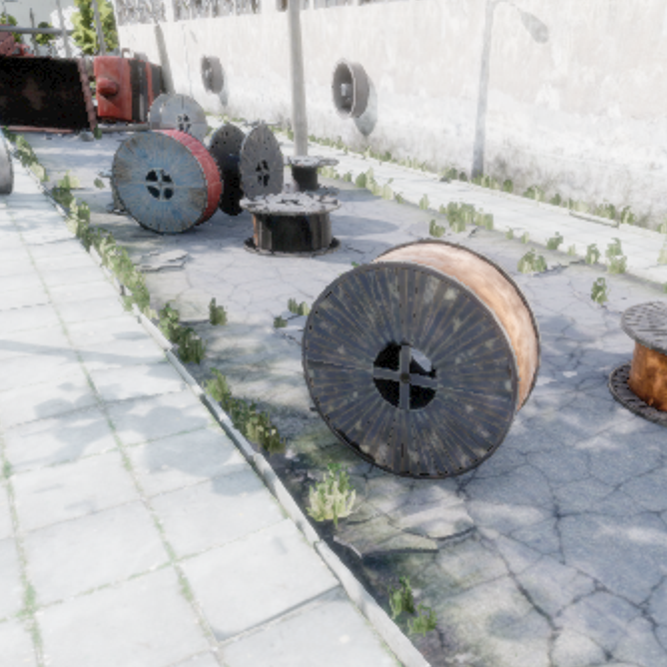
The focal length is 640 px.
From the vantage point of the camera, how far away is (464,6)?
2153 cm

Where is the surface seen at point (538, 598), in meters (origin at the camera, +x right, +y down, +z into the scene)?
(1.55, 2.01, 4.44)

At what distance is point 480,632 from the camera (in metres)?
4.18

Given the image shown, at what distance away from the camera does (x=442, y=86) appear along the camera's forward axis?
23192 mm

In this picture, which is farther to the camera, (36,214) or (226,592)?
(36,214)

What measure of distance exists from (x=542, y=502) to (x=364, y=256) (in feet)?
28.6

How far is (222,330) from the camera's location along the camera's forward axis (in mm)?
9801

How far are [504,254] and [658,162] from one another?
5.38m

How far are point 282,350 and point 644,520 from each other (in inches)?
210

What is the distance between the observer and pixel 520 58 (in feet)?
64.3

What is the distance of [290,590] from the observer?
462 centimetres

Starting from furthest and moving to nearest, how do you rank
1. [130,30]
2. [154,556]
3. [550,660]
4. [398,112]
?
1. [130,30]
2. [398,112]
3. [154,556]
4. [550,660]

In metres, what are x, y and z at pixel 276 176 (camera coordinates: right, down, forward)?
(-1.30, -3.80, 17.29)

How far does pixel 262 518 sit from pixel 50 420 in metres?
3.08

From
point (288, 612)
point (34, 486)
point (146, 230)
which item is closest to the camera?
point (288, 612)

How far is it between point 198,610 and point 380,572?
1371 mm

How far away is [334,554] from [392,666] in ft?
3.51

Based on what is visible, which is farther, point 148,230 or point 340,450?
point 148,230

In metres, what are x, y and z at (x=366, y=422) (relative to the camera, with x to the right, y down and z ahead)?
(0.33, 0.87, 6.05)

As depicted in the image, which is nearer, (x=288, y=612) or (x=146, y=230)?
(x=288, y=612)

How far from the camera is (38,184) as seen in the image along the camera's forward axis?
20.2 meters

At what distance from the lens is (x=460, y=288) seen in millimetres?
5143

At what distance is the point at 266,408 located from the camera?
747 cm
